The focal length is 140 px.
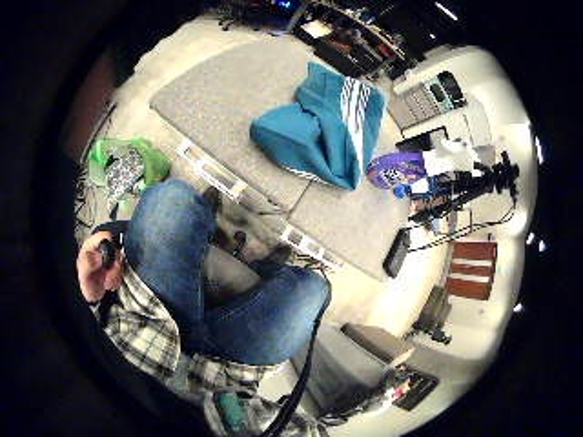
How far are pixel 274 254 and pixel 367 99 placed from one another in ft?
2.509

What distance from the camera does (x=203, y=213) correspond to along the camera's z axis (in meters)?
0.247

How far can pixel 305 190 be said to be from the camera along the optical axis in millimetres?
249

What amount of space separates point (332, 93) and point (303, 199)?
0.766ft

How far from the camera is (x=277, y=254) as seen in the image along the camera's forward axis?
738 millimetres

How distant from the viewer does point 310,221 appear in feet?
0.819

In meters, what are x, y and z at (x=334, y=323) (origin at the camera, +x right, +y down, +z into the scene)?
(0.352, 1.035, 1.002)

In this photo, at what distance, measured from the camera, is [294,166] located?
0.681ft

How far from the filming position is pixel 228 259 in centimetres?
34.6

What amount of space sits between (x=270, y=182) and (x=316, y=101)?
0.597ft

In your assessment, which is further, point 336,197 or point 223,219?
point 223,219

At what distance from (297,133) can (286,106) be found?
0.087 m

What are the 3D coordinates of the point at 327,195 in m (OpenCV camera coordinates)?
(0.061, -0.029, 0.267)

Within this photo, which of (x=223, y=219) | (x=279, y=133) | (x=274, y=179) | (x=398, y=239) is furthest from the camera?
(x=223, y=219)

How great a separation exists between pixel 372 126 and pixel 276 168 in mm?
260

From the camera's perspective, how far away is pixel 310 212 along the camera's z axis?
0.822 feet

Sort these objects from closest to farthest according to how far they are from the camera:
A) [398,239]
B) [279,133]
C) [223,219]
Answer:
[279,133], [398,239], [223,219]

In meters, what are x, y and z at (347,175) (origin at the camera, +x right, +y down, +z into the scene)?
(0.100, -0.068, 0.255)

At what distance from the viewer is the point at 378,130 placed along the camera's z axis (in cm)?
27.6

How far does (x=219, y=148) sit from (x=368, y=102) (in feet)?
1.088

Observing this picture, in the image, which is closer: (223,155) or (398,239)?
(223,155)

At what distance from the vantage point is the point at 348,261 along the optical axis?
0.288 meters

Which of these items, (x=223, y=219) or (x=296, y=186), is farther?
(x=223, y=219)
